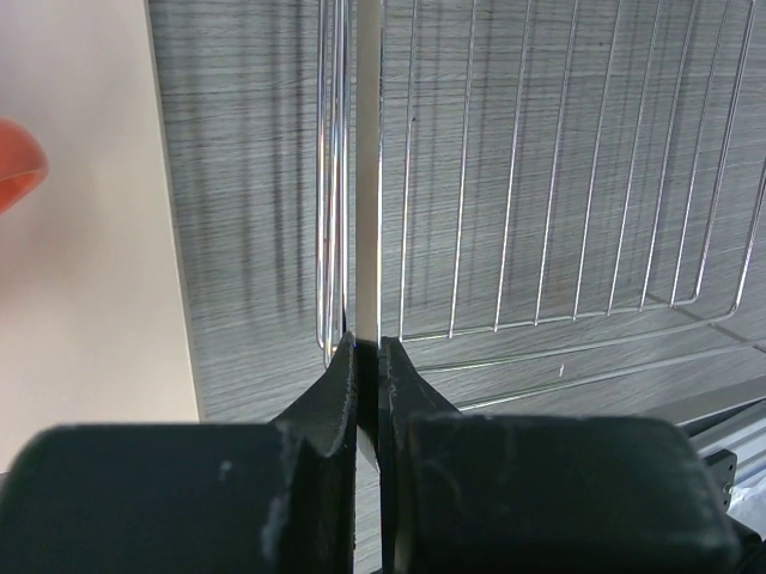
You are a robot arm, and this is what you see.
1. If the camera had to face away from the orange handled mug near [22, 158], which way would it rotate, left or right? Return JSON.
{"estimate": "right"}
2. Suppose the orange handled mug near [22, 158] gets bumped leftward in the photo. Does that move it toward the centre? Return JSON.
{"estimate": "no"}
3. To find the dish rack near [587, 212] in a copy of this photo flipped top-to-bottom, should you look on the right or left? Return JSON.
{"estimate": "right"}
